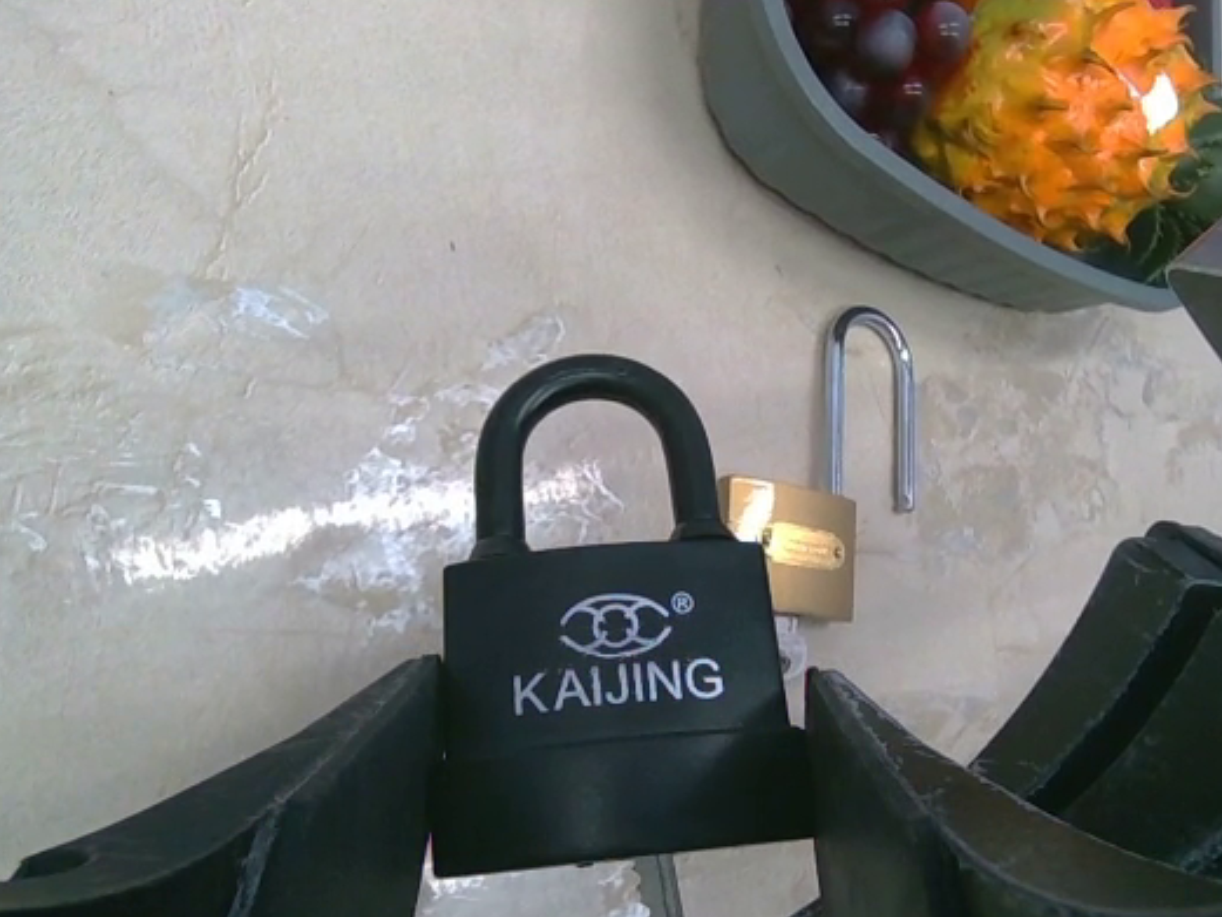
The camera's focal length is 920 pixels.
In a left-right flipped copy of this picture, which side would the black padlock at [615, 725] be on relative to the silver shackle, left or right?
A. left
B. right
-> B
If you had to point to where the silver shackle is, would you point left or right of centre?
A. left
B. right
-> B
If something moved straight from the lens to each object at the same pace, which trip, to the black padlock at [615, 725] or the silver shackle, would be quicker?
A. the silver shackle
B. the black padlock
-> B
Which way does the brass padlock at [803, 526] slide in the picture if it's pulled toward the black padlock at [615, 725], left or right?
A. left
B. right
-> A
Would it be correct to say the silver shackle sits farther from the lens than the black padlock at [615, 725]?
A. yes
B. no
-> A
